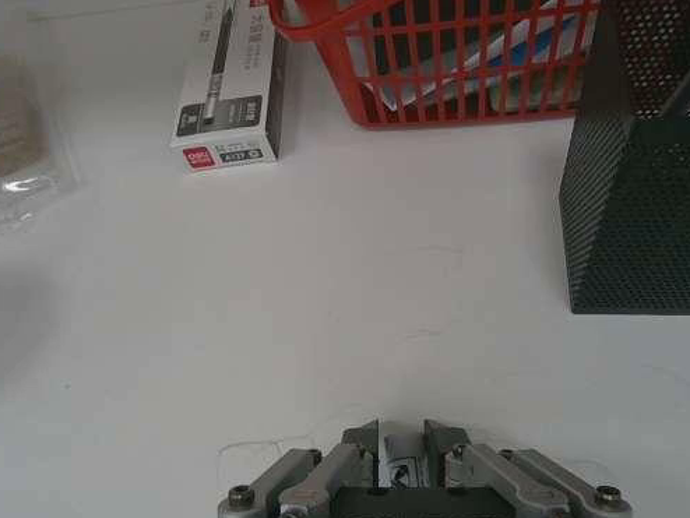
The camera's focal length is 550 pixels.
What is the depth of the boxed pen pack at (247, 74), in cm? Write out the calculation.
Real size ≈ 5.9 cm
Edge pixels: (186, 72), (282, 76)
Size in the image = √((282 - 186)² + (76 - 72)²) = 96 px
Depth = focal length · real size / size in the image = 550 · 5.9 / 96 = 33.8 cm
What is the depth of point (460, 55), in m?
0.260
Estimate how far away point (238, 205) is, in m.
0.305
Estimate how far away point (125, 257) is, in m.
0.298
